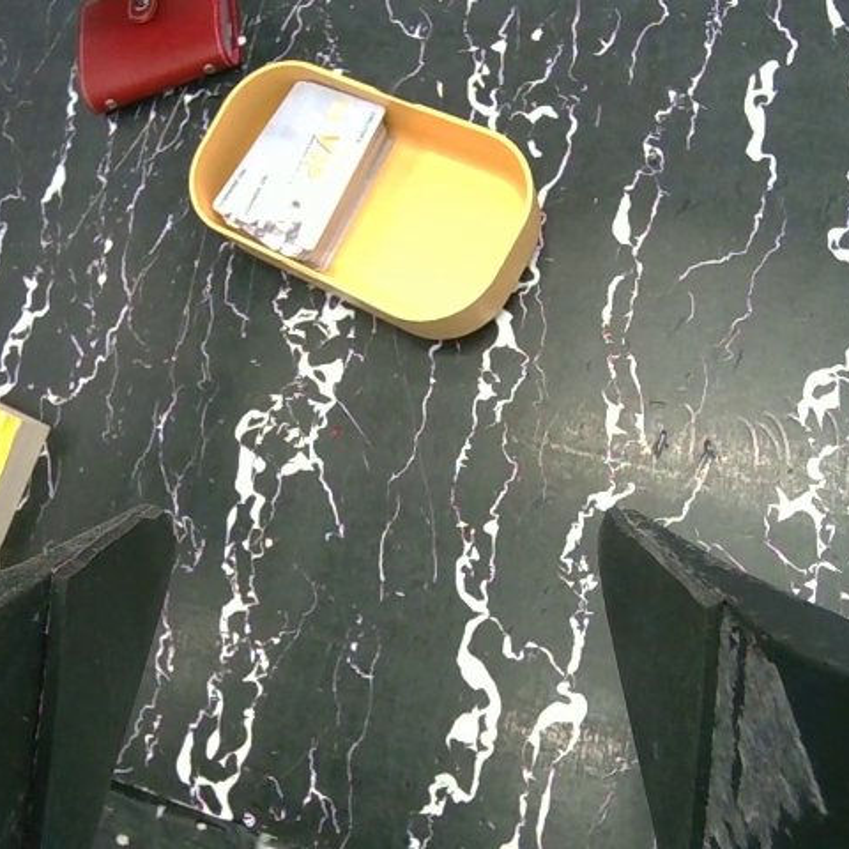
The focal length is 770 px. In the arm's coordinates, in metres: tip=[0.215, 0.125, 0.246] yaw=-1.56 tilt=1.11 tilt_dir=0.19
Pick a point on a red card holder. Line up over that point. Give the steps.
Red card holder: at (156, 43)
Where the gripper would land: (562, 561)
Offset right in the image ≈ -0.231 m
Offset up in the image ≈ 0.323 m
Image right, in the arm's axes = (cos(yaw), sin(yaw)) = (cos(-1.56), sin(-1.56)) = (0.011, -1.000)
Image up, in the arm's axes = (-sin(yaw), cos(yaw)) = (1.000, 0.011)
Move = offset right * image right + offset up * image up = -0.231 * (0.011, -1.000) + 0.323 * (1.000, 0.011) = (0.320, 0.235) m
Goal = tip + move = (0.215, 0.125) + (0.320, 0.235) = (0.535, 0.360) m
Distance to move = sqrt(0.320^2 + 0.235^2) = 0.397 m
Already lined up (within 0.02 m)? 0.397 >= 0.02, so no
